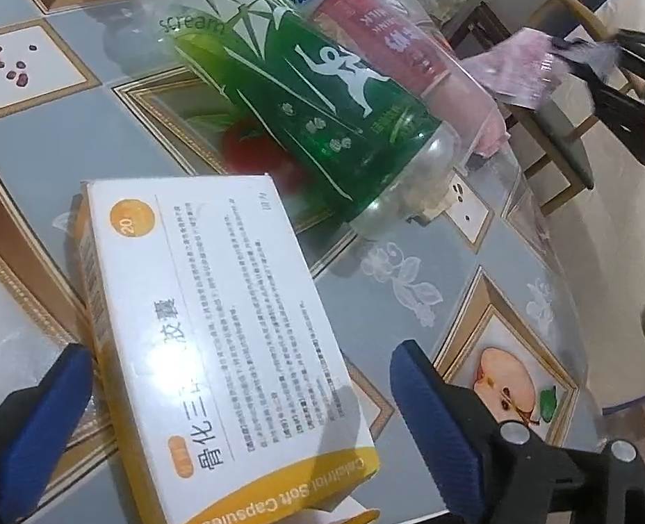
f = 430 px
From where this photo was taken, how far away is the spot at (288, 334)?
It's 13 cm away.
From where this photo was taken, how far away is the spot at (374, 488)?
It's 16 cm away.
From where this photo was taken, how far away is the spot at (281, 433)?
It's 12 cm away.
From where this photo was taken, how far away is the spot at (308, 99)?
It's 17 cm away.
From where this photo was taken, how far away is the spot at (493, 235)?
It's 31 cm away.
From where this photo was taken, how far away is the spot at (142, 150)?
It's 17 cm away.
